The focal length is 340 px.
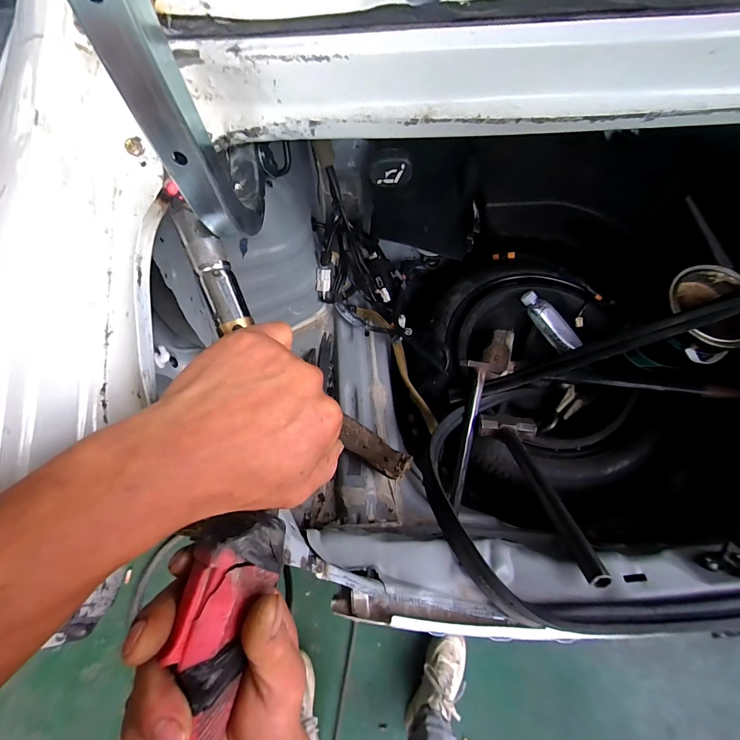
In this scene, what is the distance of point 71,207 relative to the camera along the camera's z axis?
213mm

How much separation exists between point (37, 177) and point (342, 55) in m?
0.19

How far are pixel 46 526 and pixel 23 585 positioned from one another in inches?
0.81

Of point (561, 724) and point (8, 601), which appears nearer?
point (8, 601)

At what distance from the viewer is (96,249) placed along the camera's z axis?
21.8 centimetres

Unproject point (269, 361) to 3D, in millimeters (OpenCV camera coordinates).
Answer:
(-55, -5, 186)

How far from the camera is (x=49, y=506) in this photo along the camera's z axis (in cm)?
13.3

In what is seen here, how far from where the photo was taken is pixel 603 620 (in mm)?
380

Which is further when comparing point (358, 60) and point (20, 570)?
point (358, 60)

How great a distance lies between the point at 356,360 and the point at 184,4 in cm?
58.4

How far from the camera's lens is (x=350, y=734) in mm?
894

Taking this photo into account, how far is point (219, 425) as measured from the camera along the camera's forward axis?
0.16 metres

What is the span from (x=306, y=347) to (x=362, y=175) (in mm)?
563

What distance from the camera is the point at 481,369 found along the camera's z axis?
65.7 centimetres

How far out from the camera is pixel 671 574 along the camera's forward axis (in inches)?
16.47

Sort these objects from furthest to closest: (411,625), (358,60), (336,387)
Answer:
(336,387), (411,625), (358,60)

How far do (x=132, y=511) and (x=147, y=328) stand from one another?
108 millimetres

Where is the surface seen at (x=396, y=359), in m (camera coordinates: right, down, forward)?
(0.061, -0.025, 0.767)

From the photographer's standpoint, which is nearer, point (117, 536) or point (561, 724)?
point (117, 536)

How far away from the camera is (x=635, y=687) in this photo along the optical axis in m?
0.89

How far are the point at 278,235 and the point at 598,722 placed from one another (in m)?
1.44

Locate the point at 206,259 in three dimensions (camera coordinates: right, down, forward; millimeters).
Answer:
(-103, -69, 213)

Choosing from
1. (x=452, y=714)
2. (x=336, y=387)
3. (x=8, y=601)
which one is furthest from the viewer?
(x=452, y=714)
